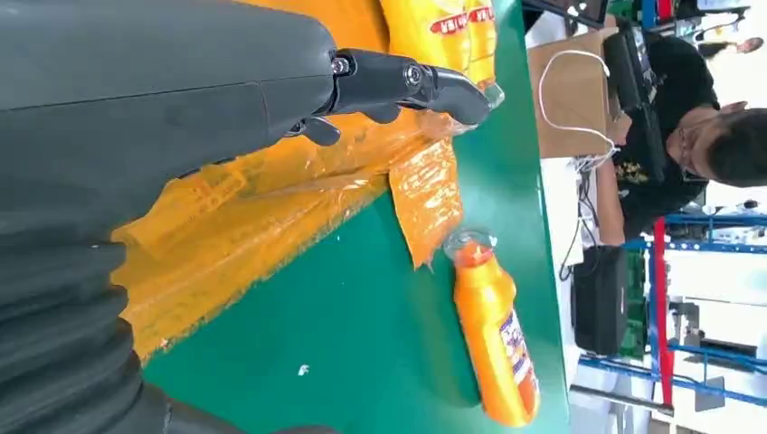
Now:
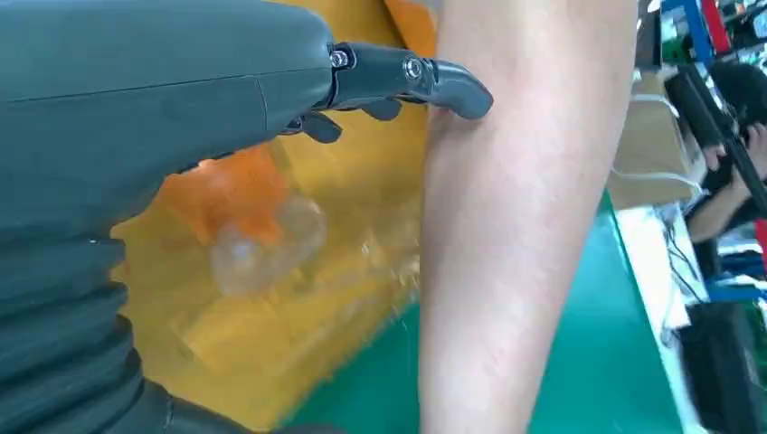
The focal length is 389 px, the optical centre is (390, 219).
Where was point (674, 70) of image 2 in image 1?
[615, 30]
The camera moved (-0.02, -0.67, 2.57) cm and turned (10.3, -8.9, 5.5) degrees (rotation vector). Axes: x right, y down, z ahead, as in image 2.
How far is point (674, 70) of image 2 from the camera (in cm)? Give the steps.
In image 1: (615, 30)
Lens distortion: small
Corrected for the turn = (615, 30) rotated by (-10.3, 8.9, -5.5) degrees = (665, 72)
Disparity in x = 665 − 674 = -9 px, too small to triangulate
Estimated depth ≈ 61.9 cm
